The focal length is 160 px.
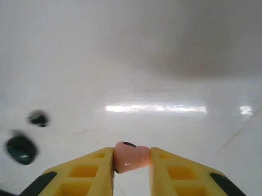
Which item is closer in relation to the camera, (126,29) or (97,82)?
(126,29)

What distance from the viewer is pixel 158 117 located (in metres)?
0.142

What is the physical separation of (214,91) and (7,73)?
0.213m

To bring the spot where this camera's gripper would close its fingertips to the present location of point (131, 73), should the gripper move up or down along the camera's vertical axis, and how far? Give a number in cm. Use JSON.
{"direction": "up", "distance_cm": 5.3}

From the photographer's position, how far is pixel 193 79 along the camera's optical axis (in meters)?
0.116

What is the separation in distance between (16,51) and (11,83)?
0.048 meters

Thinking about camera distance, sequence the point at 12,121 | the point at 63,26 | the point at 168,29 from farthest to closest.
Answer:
the point at 12,121, the point at 63,26, the point at 168,29

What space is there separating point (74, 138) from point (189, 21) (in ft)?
0.573

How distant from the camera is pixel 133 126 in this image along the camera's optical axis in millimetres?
157

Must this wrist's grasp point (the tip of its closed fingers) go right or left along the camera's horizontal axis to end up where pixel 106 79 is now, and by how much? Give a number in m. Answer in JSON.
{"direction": "left", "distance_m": 0.022}

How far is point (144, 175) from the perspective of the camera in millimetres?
188

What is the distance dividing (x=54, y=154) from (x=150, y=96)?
183 mm

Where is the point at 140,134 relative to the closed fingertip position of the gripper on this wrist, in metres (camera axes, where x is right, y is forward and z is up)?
(0.009, 0.065, -0.003)

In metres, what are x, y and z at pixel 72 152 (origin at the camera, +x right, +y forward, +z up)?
(-0.078, 0.216, -0.074)

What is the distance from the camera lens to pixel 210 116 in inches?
4.93

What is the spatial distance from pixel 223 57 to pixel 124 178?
0.177 m

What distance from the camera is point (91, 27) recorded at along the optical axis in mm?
123

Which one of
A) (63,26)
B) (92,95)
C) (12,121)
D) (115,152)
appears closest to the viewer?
(115,152)

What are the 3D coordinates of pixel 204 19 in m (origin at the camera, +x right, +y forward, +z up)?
(0.045, 0.097, 0.048)

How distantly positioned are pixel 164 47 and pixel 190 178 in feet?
0.272

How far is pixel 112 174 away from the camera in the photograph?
0.078 metres

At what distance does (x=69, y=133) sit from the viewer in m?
0.198

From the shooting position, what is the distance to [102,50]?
5.11 inches

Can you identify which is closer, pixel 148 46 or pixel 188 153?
pixel 148 46

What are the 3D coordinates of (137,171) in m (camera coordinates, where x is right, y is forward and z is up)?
(0.008, 0.188, -0.086)

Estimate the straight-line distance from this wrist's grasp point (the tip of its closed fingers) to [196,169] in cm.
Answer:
3.8

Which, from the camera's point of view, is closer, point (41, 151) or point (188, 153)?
point (188, 153)
